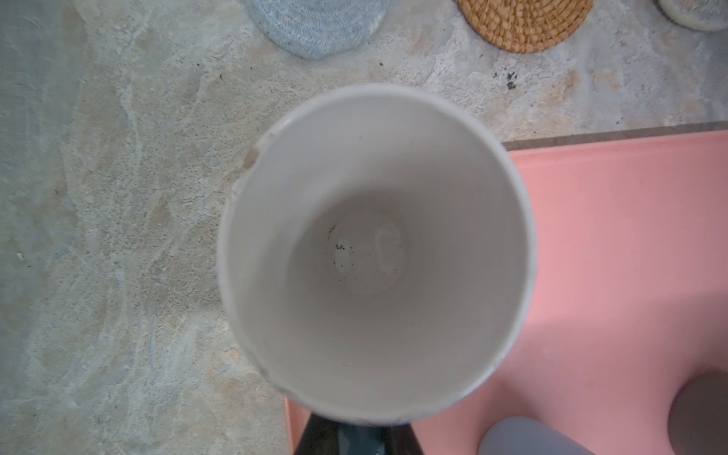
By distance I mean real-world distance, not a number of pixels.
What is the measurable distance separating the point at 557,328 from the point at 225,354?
24.2 centimetres

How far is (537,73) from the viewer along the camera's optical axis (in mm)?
185

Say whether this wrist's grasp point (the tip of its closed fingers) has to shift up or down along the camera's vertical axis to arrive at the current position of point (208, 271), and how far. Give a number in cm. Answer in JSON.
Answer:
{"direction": "up", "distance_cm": 3.2}

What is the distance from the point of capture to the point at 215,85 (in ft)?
0.571

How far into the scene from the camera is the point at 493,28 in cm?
17.7

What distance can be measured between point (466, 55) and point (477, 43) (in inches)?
0.42

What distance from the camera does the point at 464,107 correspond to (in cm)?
18.3

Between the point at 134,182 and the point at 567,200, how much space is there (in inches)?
11.94

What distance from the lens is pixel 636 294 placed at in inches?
7.54

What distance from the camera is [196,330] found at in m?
0.179

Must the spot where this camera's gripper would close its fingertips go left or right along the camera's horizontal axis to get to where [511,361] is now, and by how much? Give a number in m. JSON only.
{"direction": "right", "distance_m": 0.119}

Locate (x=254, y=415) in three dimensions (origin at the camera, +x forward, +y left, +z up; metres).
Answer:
(0.182, 0.069, -0.115)

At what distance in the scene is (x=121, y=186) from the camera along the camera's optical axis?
0.173m

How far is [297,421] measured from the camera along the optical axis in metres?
0.179

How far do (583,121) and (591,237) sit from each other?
8.0 cm

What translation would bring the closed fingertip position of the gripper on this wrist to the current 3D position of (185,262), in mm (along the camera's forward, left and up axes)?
(83, 114, 38)

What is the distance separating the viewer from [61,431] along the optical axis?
17.7 centimetres

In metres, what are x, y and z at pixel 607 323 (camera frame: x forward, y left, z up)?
(0.191, -0.191, -0.057)

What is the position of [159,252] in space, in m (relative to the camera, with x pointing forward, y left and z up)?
(0.176, 0.132, -0.006)

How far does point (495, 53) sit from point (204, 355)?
0.287 meters

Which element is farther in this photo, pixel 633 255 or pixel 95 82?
pixel 633 255

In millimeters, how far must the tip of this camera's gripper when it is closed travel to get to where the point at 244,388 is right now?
124

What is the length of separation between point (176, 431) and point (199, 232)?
13.2 centimetres
